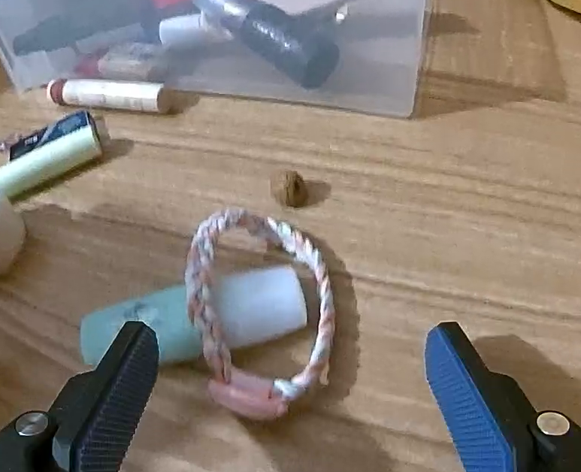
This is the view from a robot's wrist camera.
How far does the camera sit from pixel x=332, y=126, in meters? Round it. 0.20
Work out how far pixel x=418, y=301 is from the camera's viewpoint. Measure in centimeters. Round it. 14
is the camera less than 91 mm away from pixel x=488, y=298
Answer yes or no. No
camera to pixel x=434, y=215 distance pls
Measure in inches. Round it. 7
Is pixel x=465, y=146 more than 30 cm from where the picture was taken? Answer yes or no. No
